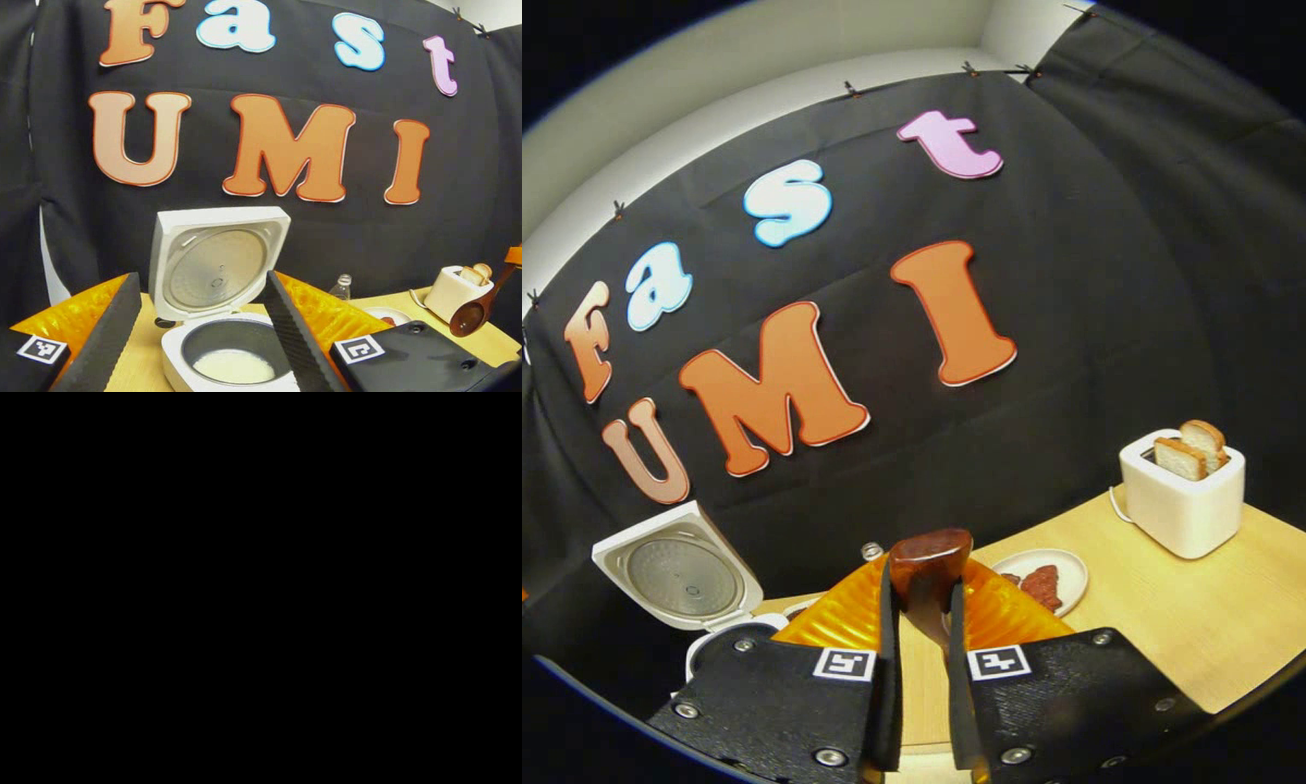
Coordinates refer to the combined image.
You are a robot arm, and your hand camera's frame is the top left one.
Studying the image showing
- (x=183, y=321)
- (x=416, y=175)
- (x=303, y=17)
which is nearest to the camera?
(x=183, y=321)

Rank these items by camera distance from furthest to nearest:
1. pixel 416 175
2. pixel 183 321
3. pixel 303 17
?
pixel 416 175, pixel 303 17, pixel 183 321

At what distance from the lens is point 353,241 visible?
84.1 cm

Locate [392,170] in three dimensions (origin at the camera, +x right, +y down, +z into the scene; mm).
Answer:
(428, -77, 805)

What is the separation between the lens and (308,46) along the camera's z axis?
27.19 inches

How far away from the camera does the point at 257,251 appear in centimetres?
47.7

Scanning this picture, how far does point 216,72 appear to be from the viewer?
0.68 meters

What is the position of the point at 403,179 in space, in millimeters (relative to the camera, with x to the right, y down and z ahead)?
(481, -46, 818)

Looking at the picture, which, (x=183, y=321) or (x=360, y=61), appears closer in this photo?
(x=183, y=321)

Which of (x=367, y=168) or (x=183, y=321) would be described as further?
(x=367, y=168)

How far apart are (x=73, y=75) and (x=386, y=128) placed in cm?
103.8

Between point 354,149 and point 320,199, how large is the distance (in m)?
0.19

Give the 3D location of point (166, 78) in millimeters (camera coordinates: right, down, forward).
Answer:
(-256, -379, 666)

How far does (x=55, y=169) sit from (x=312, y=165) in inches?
32.43

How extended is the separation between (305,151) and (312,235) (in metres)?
0.29

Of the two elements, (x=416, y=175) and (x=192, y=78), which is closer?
(x=192, y=78)

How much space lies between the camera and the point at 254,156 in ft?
2.41

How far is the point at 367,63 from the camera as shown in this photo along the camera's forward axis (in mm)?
720

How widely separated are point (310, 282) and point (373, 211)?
1.063ft

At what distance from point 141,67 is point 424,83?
0.95 meters

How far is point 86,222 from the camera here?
815 mm

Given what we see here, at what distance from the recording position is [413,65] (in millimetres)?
742

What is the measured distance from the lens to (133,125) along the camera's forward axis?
0.69 m
